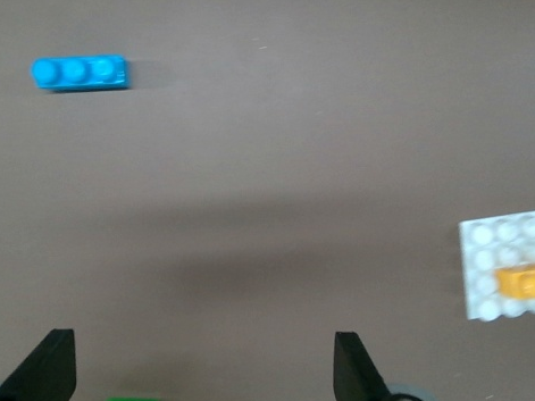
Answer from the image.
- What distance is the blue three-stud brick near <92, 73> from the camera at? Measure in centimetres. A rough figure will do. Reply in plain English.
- The camera is 48 centimetres from the blue three-stud brick near <92, 73>.
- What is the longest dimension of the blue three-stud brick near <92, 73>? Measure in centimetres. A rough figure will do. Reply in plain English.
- Maybe 10 centimetres.
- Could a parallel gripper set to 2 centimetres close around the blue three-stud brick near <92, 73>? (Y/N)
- N
